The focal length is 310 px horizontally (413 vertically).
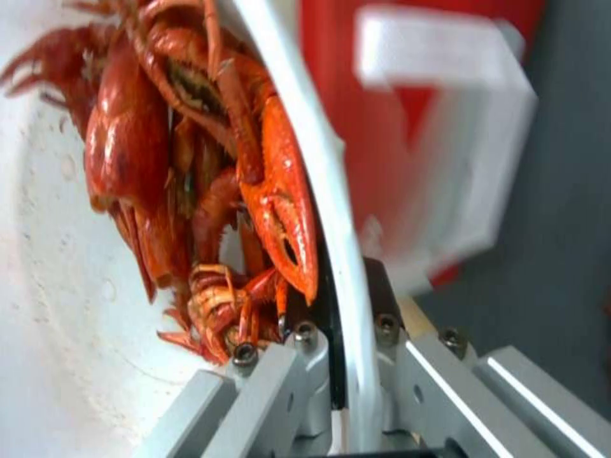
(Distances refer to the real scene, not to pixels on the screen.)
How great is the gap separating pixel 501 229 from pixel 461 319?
0.11 meters

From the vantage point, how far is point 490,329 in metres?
0.40

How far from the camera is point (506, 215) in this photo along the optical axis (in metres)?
0.37

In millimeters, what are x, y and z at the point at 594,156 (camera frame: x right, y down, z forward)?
(278, -52, 298)

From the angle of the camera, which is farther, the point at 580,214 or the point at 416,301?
the point at 416,301

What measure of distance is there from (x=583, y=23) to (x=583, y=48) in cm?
1.7

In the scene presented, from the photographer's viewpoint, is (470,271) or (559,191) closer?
(559,191)

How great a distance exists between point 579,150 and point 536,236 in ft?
0.25

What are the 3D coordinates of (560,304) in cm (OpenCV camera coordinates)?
(27.4, 6.2, 33.2)

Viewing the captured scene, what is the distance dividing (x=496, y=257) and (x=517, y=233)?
0.111 feet

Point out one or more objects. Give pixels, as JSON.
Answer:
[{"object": "shrimp", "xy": [191, 159]}, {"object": "container", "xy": [299, 127]}]

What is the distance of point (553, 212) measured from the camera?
0.33 m

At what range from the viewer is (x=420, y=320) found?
19.19 inches

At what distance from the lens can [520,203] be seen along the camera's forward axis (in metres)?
0.35

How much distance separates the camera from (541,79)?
32.7 centimetres

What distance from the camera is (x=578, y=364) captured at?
1.062ft

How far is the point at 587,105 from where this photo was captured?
29.9 cm
